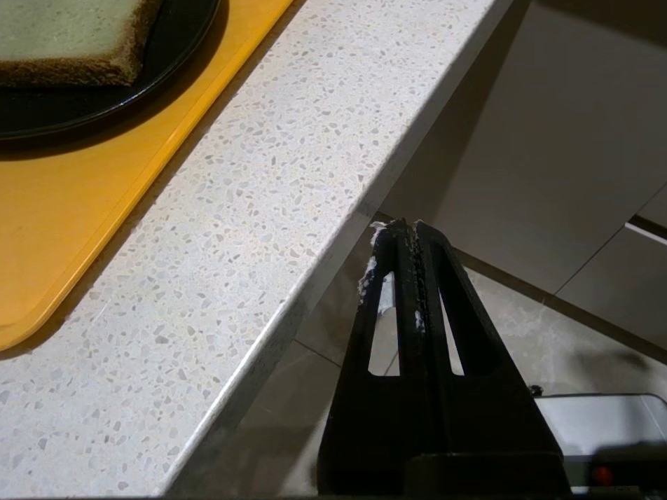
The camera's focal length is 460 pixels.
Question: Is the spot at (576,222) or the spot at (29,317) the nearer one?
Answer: the spot at (29,317)

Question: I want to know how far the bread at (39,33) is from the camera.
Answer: 259mm

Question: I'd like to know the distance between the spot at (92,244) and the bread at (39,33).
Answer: 132mm

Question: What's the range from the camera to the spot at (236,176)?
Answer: 235mm

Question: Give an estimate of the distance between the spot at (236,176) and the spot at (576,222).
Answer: 674mm

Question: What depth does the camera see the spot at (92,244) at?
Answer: 215mm

